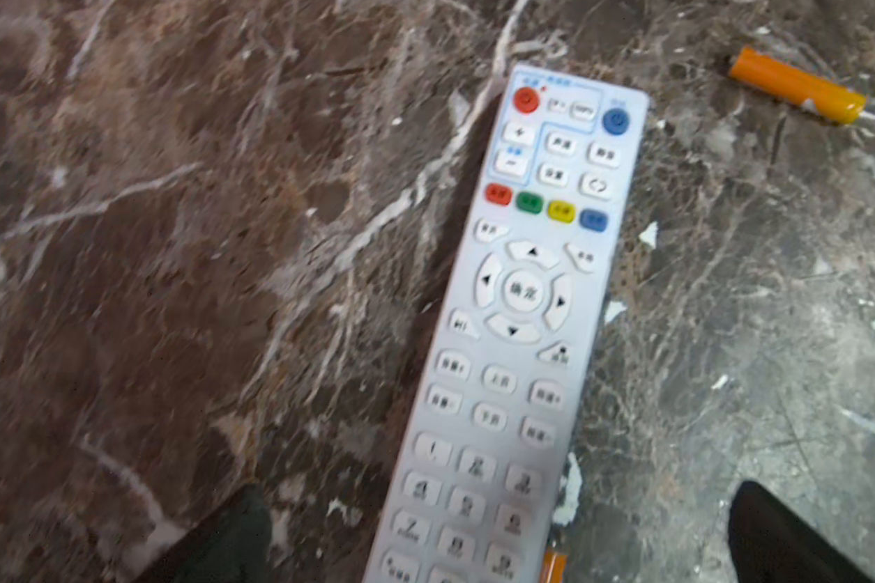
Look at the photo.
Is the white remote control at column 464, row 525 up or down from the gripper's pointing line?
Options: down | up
down
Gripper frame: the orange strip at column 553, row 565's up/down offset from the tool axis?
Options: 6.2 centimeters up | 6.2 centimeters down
6.2 centimeters down
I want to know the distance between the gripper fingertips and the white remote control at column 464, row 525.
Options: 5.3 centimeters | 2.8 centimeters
5.3 centimeters
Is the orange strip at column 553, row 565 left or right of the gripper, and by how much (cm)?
1.9 centimeters right
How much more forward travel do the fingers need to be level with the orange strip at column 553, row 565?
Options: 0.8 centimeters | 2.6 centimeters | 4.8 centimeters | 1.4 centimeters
2.6 centimeters
